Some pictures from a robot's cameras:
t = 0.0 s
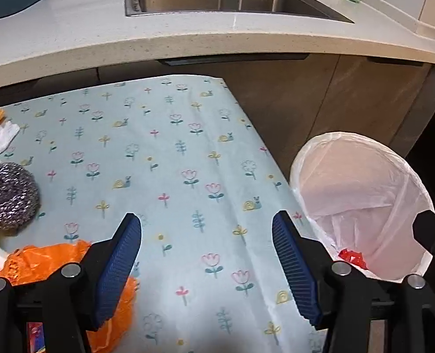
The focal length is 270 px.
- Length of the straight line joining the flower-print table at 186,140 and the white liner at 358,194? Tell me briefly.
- approx 33.7 cm
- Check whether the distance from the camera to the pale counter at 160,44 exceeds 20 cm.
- yes
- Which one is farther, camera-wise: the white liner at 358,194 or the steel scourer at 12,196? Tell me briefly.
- The farther one is the white liner.
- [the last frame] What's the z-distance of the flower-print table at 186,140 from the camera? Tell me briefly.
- It's about 32.4 cm away.
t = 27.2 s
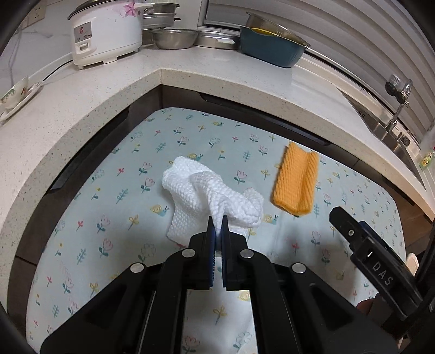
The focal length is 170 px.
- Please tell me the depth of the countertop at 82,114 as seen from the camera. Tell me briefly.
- Somewhere near 16.5 cm.
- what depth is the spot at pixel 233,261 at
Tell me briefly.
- Estimated at 7.2 cm.
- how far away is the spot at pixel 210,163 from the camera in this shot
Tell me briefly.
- Depth: 24.3 cm.
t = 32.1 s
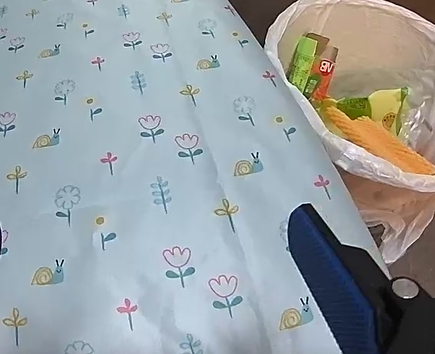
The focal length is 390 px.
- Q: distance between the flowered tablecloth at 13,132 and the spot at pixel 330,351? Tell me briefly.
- Around 25.2 cm.
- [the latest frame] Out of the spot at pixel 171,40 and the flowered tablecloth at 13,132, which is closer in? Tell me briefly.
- The flowered tablecloth at 13,132 is in front.
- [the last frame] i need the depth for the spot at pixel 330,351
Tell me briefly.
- Somewhere near 18.9 cm.
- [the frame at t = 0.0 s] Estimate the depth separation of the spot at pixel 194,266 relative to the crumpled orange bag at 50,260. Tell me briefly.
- That's about 5.3 cm.
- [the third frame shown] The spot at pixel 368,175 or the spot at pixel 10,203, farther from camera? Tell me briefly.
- The more distant is the spot at pixel 368,175.
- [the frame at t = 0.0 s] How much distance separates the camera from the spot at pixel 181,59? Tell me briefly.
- 41.7 cm.
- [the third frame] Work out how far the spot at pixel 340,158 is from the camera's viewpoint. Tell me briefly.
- 28.1 cm or so.
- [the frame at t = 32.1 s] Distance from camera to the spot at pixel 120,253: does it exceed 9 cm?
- yes
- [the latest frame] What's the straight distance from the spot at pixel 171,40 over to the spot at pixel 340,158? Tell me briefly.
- I get 16.9 cm.
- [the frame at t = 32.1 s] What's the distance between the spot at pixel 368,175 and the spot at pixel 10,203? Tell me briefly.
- I get 24.8 cm.
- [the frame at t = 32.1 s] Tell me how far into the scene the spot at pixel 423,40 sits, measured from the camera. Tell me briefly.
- Maybe 39.7 cm.
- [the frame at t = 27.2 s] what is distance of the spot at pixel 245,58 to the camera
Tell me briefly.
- Maybe 44.7 cm.
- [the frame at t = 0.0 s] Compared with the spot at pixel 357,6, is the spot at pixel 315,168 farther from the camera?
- no
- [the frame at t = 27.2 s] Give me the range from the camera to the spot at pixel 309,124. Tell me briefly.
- 28.3 cm or so.
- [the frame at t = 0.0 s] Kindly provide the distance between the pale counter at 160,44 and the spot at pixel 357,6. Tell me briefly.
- roughly 83.1 cm
